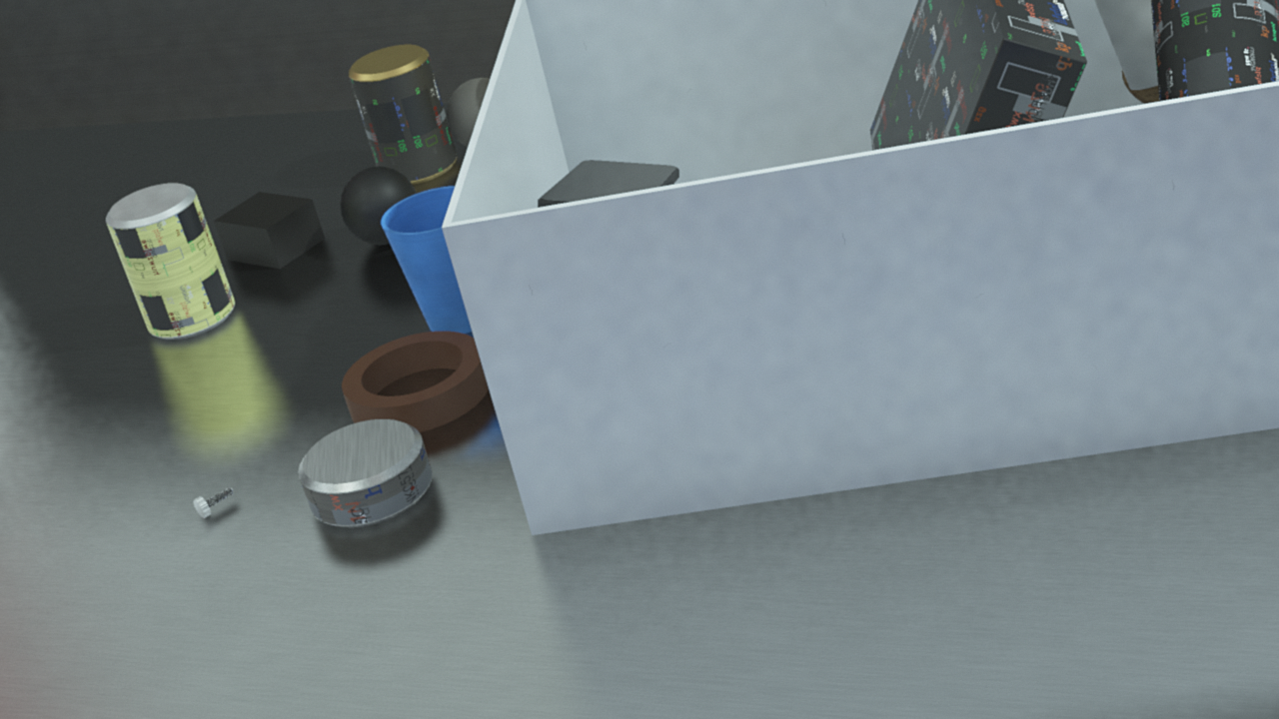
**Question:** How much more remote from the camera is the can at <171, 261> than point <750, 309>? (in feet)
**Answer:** 1.4

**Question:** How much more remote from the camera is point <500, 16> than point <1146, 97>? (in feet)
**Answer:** 2.3

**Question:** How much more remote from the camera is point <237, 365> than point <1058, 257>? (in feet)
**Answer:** 1.4

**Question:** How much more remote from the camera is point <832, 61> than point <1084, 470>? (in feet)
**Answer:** 1.0

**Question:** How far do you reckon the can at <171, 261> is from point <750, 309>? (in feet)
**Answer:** 2.0

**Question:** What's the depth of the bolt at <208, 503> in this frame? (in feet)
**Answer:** 4.3

